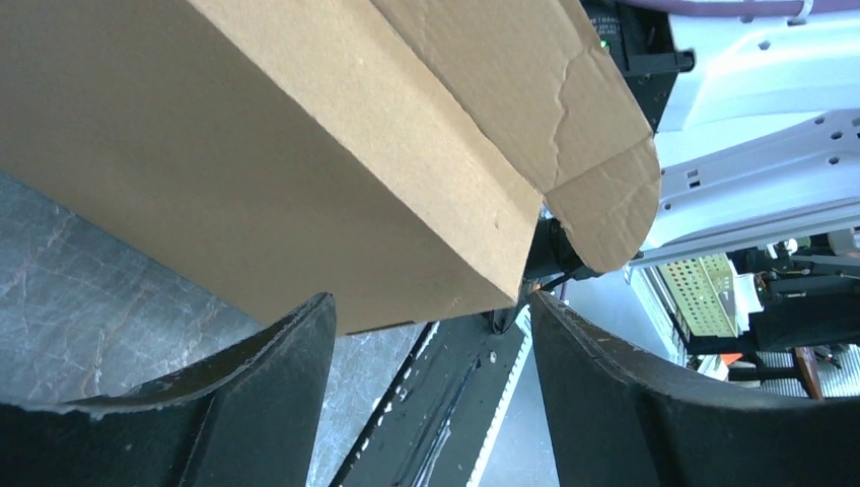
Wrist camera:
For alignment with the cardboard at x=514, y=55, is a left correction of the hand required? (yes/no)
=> No
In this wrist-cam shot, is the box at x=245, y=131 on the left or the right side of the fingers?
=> left
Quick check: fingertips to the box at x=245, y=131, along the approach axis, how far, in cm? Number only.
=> 4.2
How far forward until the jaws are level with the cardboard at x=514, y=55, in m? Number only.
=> 0.089
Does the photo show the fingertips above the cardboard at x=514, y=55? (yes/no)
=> No
